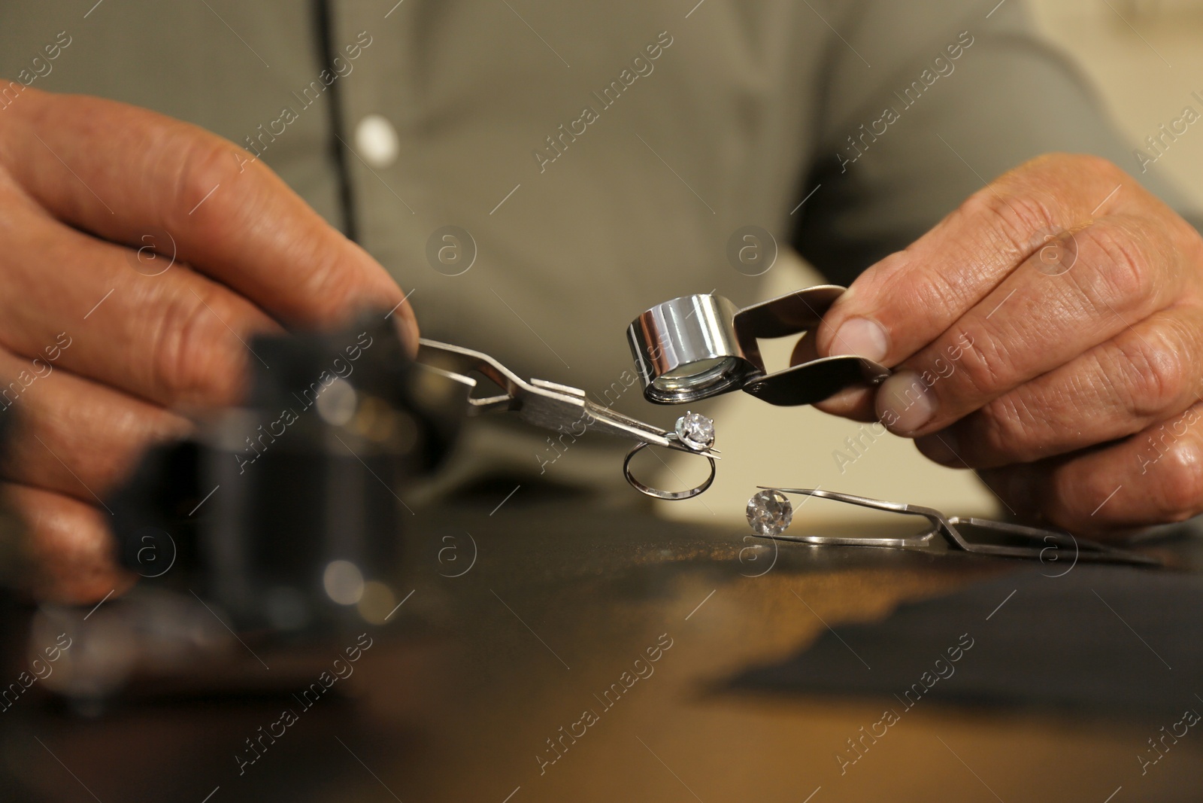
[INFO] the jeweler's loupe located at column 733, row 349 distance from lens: 18.9 cm.
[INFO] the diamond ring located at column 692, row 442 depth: 19.3 cm.
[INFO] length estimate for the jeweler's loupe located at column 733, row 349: 5.5 cm.
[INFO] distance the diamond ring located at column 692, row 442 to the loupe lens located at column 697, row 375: 1.7 cm.
